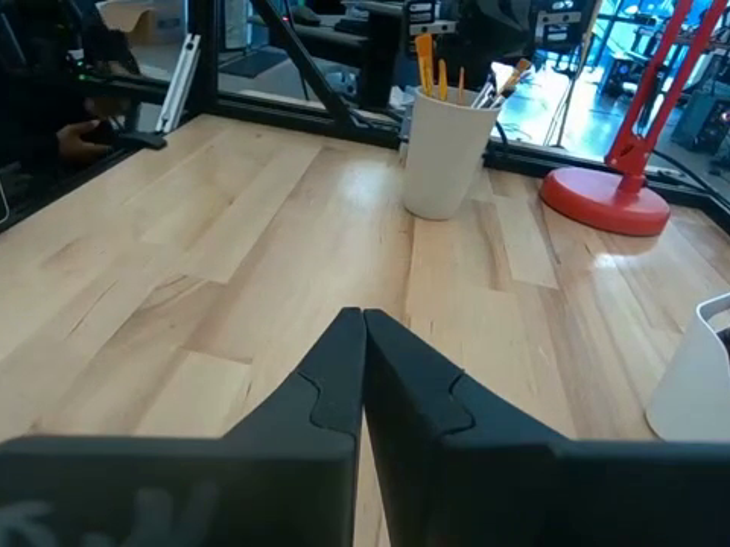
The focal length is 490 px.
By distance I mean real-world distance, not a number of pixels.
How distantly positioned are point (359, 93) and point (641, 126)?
2.528 feet

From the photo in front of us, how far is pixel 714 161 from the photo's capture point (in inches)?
180.50

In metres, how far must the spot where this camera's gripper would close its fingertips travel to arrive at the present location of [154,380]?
0.215

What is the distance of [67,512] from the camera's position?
0.105 ft

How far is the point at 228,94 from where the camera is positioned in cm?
75.1

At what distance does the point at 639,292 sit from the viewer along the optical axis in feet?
1.565

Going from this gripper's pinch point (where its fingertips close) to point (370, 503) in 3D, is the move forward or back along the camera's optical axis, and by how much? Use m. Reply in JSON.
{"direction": "forward", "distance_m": 0.132}

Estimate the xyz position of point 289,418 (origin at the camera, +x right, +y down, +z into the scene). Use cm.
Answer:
(-0.9, 1.8, 6.0)

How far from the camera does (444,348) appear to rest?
355 mm

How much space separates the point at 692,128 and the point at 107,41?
5474 millimetres

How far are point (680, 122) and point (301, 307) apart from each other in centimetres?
571.2

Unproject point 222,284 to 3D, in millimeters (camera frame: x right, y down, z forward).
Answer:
(-110, 9, 372)

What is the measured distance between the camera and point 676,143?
4.967 m

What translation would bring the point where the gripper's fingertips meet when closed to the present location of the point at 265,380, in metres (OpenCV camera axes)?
(-0.062, 0.046, 0.187)

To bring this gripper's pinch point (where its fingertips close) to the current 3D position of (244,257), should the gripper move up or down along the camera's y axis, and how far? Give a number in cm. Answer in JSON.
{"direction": "up", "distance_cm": 3.3}

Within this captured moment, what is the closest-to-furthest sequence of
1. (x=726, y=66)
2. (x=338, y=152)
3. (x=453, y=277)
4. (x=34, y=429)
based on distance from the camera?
1. (x=34, y=429)
2. (x=453, y=277)
3. (x=338, y=152)
4. (x=726, y=66)

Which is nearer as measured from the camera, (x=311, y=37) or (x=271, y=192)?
(x=271, y=192)

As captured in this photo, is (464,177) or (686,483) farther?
(464,177)

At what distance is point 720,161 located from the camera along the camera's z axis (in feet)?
15.056

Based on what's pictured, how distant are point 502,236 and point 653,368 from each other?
19.7cm

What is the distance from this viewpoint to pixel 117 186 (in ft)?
1.571

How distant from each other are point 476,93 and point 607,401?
12.69 inches

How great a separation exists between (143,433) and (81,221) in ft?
0.815

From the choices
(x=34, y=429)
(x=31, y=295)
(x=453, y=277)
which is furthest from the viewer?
(x=453, y=277)

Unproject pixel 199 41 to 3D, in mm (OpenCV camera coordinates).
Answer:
(-230, -322, 666)

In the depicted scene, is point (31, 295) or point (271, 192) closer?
point (31, 295)

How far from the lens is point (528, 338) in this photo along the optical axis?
38.4 cm
